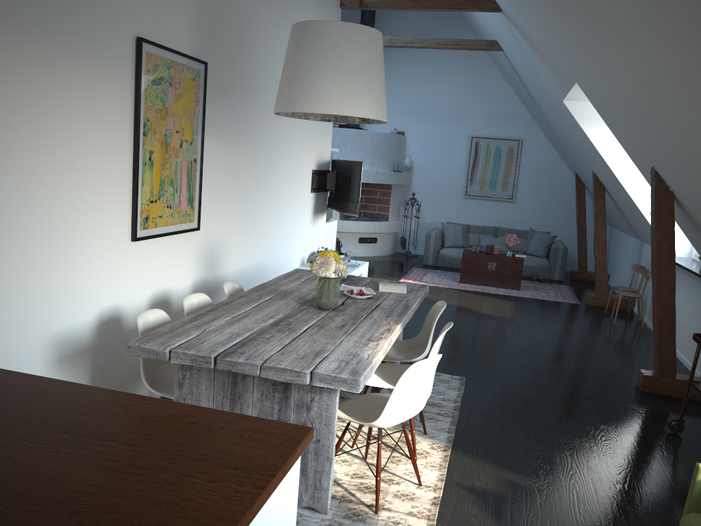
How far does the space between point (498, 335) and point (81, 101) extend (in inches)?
189

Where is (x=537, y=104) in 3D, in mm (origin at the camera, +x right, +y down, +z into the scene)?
(2870, -2438, 9339)

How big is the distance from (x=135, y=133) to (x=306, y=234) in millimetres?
3509

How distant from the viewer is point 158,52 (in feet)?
12.0

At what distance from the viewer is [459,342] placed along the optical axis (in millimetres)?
6131

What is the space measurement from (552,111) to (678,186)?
4040mm

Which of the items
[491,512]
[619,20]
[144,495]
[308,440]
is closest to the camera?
[144,495]

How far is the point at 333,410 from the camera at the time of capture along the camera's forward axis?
286cm

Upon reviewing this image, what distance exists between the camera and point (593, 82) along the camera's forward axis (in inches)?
193

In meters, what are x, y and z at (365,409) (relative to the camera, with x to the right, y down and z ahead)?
(0.08, 0.78, 3.26)

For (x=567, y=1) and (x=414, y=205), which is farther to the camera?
(x=414, y=205)

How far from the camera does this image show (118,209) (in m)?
3.51

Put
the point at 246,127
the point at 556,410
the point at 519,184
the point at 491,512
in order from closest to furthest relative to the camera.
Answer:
the point at 491,512 < the point at 556,410 < the point at 246,127 < the point at 519,184

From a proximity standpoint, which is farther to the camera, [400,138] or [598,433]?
[400,138]

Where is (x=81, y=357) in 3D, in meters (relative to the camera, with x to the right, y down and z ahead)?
(-1.48, 0.52, 3.34)

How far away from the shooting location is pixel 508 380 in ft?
16.8

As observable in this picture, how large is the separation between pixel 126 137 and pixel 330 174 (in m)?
4.08

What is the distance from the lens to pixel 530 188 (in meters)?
11.5

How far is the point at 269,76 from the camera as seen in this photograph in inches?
212

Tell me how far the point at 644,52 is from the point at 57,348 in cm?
352

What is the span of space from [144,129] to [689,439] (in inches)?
163

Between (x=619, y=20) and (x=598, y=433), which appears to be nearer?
(x=619, y=20)

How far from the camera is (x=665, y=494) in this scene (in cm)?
342
